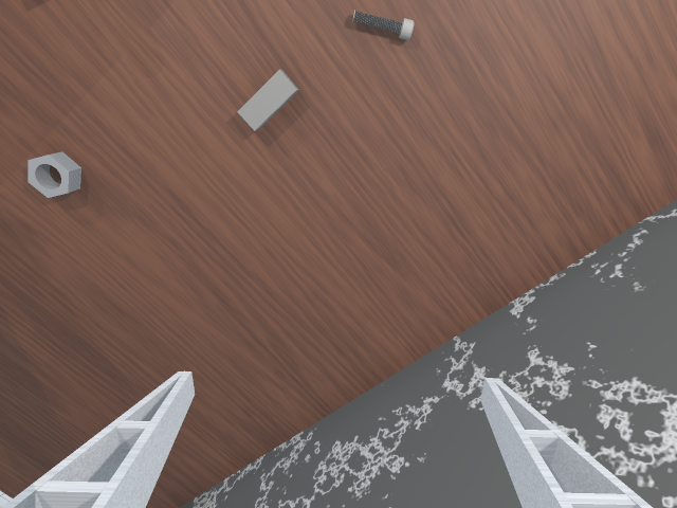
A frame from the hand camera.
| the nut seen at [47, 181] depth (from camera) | 0.40 m |
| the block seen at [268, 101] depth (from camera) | 0.36 m |
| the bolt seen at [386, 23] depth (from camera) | 0.35 m |
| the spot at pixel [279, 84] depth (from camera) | 0.36 m |
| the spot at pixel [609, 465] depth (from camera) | 0.27 m |
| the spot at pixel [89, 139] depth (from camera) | 0.39 m |
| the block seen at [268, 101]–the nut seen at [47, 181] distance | 0.24 m |
